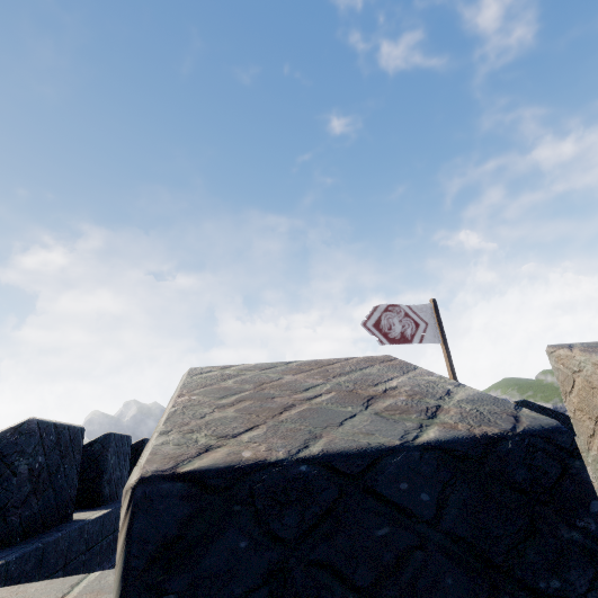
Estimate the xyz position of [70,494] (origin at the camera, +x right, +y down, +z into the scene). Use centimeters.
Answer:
(-254, 218, 417)

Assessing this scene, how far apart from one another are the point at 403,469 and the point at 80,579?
1925 millimetres

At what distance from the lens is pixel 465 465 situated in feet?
3.50

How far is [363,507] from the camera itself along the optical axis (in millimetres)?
982

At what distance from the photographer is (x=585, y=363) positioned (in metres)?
2.38

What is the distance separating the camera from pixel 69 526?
3.78 meters

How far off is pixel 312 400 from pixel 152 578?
0.79 metres

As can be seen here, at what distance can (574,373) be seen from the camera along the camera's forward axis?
8.07 feet

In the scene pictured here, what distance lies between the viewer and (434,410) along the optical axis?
135 cm

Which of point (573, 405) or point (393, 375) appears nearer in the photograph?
point (393, 375)

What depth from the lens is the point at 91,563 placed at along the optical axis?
411cm

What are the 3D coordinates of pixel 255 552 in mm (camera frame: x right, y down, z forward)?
(-105, 610, 906)

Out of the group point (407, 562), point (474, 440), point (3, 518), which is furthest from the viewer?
point (3, 518)

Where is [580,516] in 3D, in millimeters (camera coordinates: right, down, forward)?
(811, 626, 1069)

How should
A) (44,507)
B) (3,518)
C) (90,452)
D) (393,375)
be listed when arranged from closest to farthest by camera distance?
(393,375) < (3,518) < (44,507) < (90,452)

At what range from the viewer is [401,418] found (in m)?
1.28

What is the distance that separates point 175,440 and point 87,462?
5464mm

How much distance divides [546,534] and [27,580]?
3549mm

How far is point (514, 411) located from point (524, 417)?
0.19 feet

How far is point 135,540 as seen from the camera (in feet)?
2.87

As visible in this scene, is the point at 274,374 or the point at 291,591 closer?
the point at 291,591

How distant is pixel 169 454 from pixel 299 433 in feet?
1.27

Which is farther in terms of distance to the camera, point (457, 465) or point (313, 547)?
point (457, 465)
